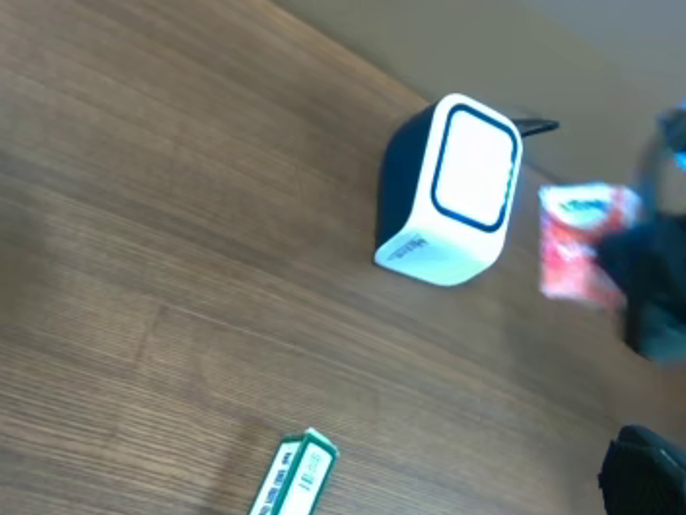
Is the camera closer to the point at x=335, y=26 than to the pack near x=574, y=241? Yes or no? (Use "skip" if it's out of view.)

No

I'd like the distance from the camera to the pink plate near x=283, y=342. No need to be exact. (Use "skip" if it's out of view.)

skip

